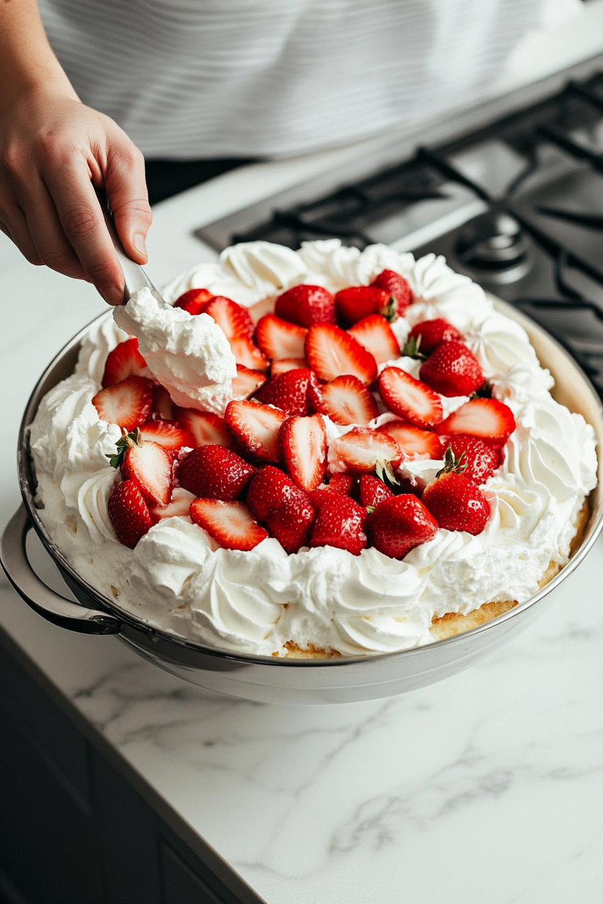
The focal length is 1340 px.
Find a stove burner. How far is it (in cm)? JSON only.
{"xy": [494, 245], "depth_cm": 98.2}
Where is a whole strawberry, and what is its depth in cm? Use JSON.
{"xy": [400, 525], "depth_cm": 66.5}
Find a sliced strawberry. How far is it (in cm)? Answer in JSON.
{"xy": [481, 420], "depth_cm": 73.5}
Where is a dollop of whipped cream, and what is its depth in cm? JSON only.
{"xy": [181, 351], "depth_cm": 70.6}
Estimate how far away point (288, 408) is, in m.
0.742
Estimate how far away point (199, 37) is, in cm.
100.9
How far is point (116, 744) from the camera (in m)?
0.719
